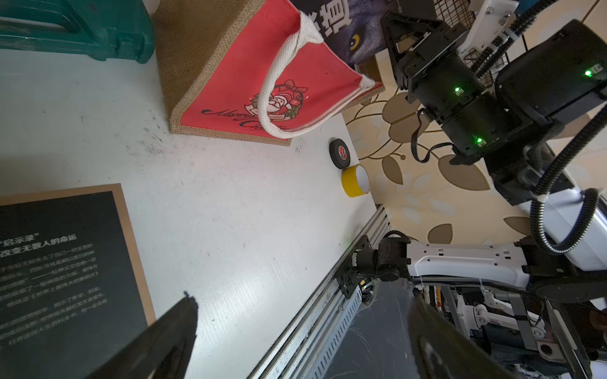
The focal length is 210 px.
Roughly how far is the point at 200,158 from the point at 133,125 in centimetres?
9.2

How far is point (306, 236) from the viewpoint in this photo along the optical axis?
47.7 centimetres

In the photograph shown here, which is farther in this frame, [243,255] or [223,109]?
[243,255]

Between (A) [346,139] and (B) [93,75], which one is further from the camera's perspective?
(A) [346,139]

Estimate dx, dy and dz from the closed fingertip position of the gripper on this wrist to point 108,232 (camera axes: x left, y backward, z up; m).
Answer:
(0.161, -0.080, 0.017)

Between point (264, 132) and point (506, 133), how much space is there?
36.1 cm

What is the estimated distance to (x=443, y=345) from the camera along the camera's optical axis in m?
0.070

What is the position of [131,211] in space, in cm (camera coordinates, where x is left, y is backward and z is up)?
(21.2, -26.1, -2.6)

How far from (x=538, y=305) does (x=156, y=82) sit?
2.329ft

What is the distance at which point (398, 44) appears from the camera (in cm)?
30.4

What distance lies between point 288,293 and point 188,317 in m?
0.347

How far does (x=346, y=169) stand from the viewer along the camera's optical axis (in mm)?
651

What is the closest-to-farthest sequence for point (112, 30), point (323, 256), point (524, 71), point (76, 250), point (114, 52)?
point (76, 250) → point (524, 71) → point (112, 30) → point (114, 52) → point (323, 256)

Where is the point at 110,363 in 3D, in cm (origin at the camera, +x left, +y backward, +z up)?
(5.5, -6.0, -4.7)

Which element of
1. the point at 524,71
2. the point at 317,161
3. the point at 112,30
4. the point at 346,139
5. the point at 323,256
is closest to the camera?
the point at 524,71

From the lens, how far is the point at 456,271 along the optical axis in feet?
1.383

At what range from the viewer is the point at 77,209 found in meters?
0.165

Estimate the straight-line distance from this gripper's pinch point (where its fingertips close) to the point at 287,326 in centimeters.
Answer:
35.1

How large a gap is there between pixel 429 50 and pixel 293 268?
0.395 meters

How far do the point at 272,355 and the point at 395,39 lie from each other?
49.5 centimetres

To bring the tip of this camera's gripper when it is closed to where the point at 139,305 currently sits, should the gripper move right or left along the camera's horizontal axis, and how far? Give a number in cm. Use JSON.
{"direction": "left", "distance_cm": 13.8}

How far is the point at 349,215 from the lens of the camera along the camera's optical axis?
24.57 inches

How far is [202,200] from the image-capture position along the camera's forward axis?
328mm

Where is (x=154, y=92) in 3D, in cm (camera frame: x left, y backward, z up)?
(22.1, -31.4, 13.5)

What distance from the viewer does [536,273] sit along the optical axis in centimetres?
35.3

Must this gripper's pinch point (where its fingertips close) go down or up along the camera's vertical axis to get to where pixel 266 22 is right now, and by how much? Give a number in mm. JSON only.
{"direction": "up", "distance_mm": 197}

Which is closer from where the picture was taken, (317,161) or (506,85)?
(506,85)
